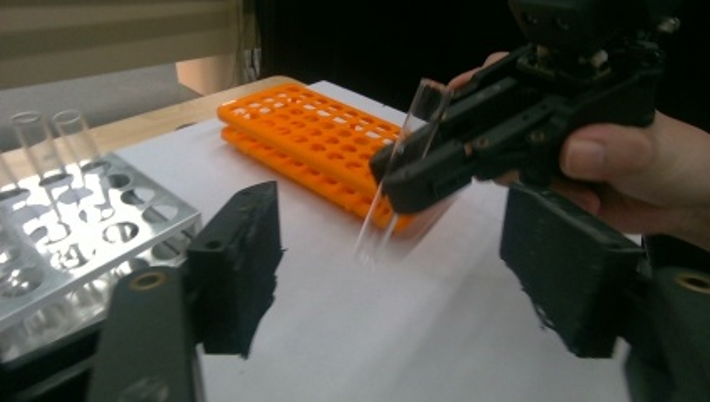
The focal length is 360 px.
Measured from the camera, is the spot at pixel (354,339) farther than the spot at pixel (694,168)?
yes

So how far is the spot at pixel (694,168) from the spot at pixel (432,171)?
0.132 metres

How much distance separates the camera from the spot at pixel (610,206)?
0.216 metres

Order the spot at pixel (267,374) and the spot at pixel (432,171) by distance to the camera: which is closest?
the spot at pixel (432,171)

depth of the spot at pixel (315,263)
0.300 metres

